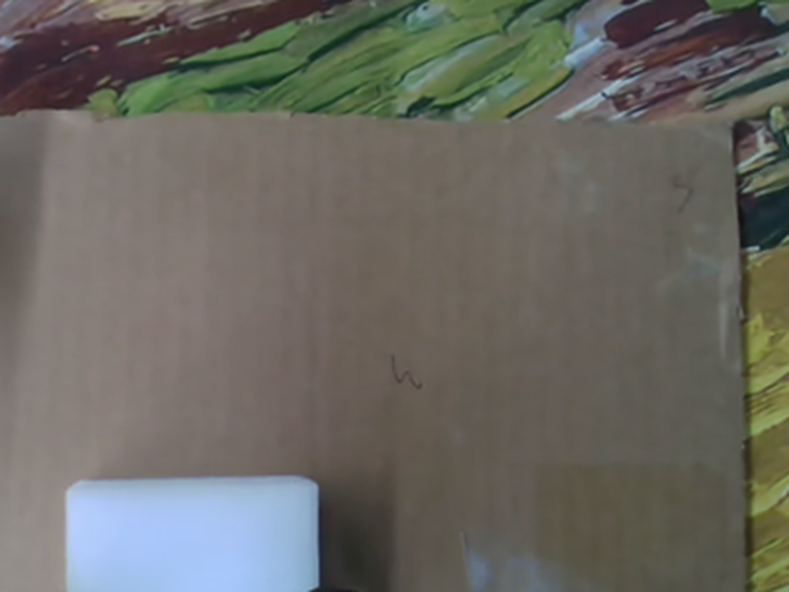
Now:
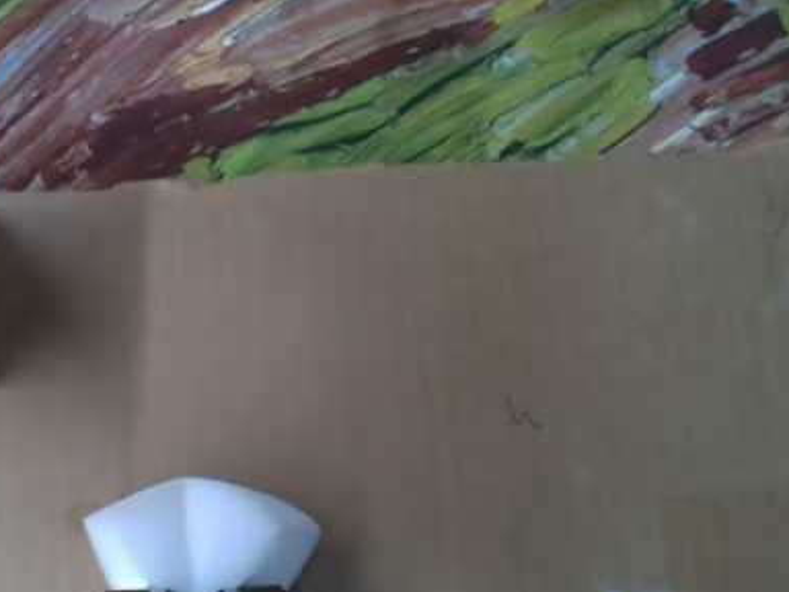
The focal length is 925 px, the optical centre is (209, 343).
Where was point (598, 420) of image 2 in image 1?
[481, 383]
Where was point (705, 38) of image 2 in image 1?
[625, 4]
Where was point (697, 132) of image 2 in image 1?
[609, 100]
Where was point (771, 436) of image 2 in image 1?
[653, 412]
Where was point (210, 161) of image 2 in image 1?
[116, 94]
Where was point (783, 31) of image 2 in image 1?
[705, 4]
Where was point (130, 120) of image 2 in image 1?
[38, 46]
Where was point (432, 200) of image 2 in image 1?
[335, 151]
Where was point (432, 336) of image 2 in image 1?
[323, 287]
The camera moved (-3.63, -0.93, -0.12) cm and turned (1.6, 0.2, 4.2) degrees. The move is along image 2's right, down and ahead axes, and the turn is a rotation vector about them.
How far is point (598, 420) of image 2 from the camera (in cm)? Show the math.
Match in image 1: (481, 383)
Lens distortion: small
With the camera's turn undone = (481, 383) rotated by (-1.6, -0.2, -4.2) degrees = (481, 389)
Parallax in x = 481 − 598 = -117 px
Pixels from centre = 481 − 209 = 272 px
Depth = (focal length × move right − pixels from centre × move ahead) ÷ parallax = (925 × (-3.63) − 272 × (-0.12)) ÷ (-117) = (-3357.75 − (-32.64)) ÷ (-117) = -3325.11 ÷ (-117) = 28.4 cm
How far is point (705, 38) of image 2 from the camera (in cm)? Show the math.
Match in image 1: (625, 4)
Lens distortion: small
With the camera's turn undone = (625, 4) rotated by (-1.6, -0.2, -4.2) degrees = (592, 5)
Parallax in x = 592 − 705 = -113 px
Pixels from centre = 592 − 209 = 383 px
Depth = (focal length × move right − pixels from centre × move ahead) ÷ parallax = (925 × (-3.63) − 383 × (-0.12)) ÷ (-113) = (-3357.75 − (-45.96)) ÷ (-113) = -3311.79 ÷ (-113) = 29.3 cm
